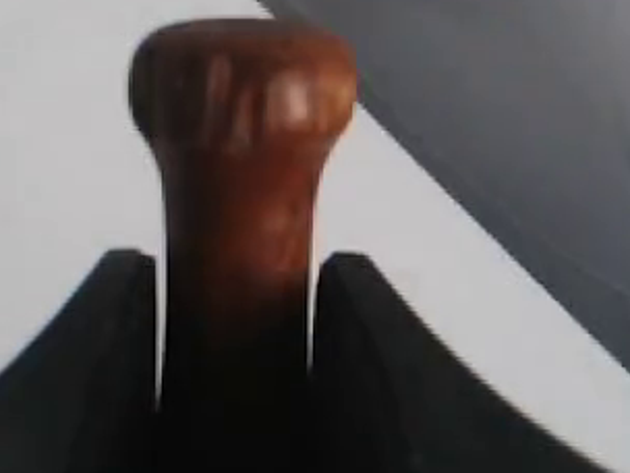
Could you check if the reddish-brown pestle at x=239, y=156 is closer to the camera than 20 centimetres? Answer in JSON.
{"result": true}
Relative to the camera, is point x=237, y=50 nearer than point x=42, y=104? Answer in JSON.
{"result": true}
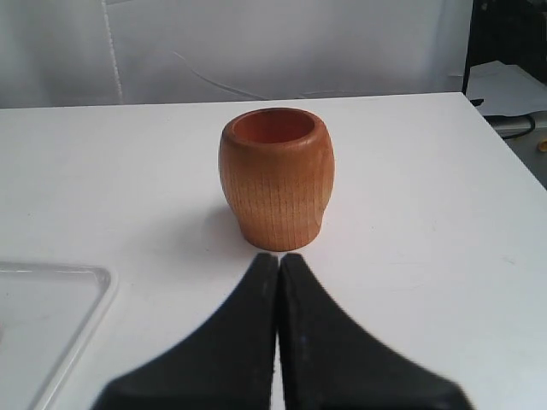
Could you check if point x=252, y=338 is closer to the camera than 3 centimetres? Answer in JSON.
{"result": false}
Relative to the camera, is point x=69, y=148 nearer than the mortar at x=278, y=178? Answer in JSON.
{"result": false}
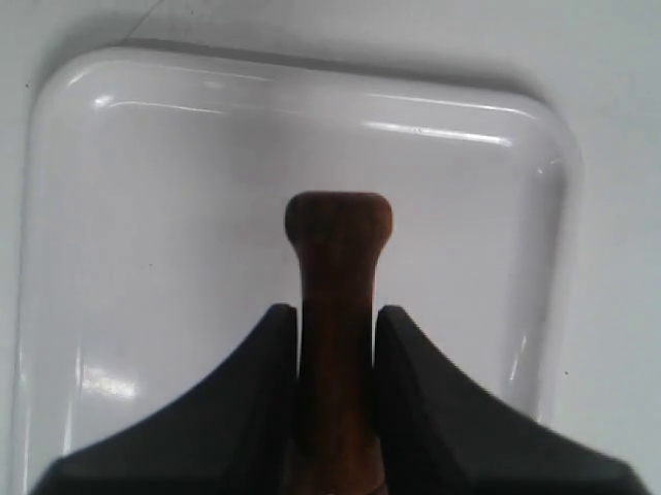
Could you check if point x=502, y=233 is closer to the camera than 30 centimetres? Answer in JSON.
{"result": true}
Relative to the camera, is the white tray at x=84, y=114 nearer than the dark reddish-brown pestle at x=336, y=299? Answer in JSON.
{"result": false}
